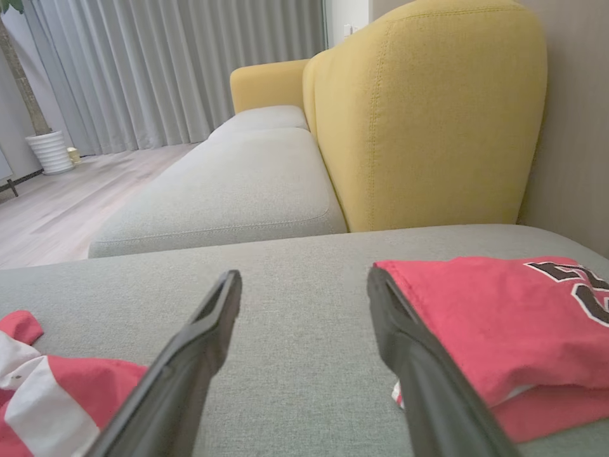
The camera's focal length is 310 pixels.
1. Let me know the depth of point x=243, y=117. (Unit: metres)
That's 2.23 m.
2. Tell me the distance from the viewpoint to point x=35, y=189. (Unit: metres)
The depth is 2.57 m.
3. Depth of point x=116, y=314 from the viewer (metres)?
I'd estimate 0.33 m.
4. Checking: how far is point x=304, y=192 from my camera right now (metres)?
The depth is 0.73 m.
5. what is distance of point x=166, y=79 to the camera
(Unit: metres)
3.48 m or so.
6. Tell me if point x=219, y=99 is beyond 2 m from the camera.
Yep.
